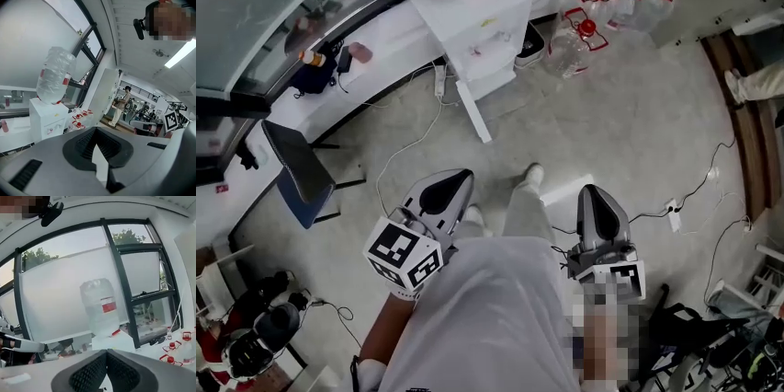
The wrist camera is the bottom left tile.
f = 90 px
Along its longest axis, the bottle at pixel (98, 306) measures forty-two centimetres.
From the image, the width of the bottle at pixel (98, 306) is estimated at twenty-two centimetres.
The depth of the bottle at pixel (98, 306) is fifty-eight centimetres.
